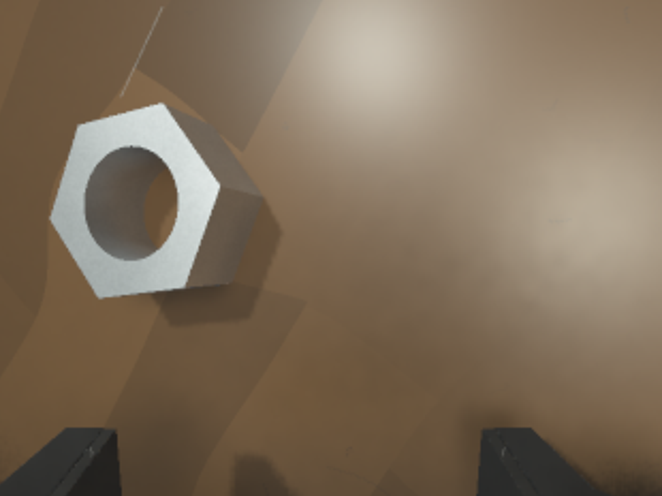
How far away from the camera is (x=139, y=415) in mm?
136

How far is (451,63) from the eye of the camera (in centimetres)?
11.3

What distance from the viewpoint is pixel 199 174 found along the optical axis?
4.25 inches

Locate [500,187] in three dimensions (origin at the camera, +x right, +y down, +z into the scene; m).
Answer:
(0.035, -0.012, 0.109)

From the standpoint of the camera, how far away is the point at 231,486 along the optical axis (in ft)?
0.417

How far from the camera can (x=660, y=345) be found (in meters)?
0.099

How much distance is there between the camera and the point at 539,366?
10.6 cm

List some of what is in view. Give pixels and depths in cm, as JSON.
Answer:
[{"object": "nut", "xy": [120, 193], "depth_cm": 12.7}]

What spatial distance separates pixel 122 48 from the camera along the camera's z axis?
0.139 meters

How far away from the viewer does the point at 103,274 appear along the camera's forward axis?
11.5 cm
